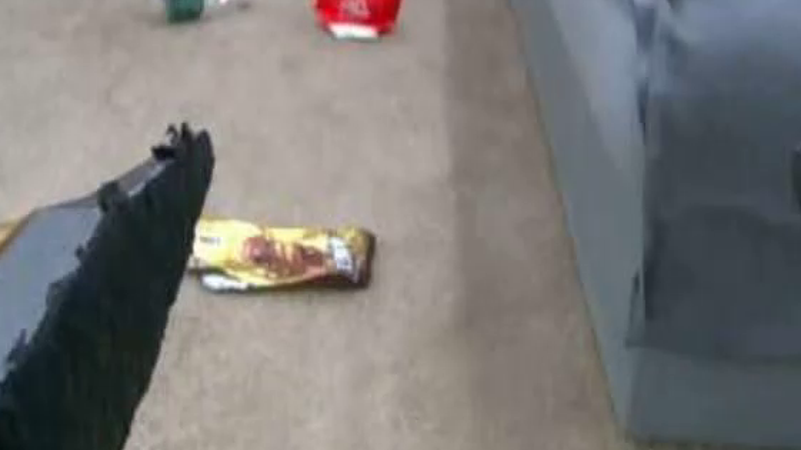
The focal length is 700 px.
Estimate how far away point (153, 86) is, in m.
1.003
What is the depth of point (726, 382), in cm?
56.5
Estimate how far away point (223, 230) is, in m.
0.739
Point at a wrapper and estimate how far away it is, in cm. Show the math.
Pixel: (284, 256)
Endpoints: (279, 288), (283, 227)
Apparent size = sqrt((283 - 279)**2 + (288 - 227)**2) = 61 px
Actual size ~ 6.1 cm
Distance from the camera = focal length * actual size / apparent size = 700 * 6.1 / 61 = 70.0 cm
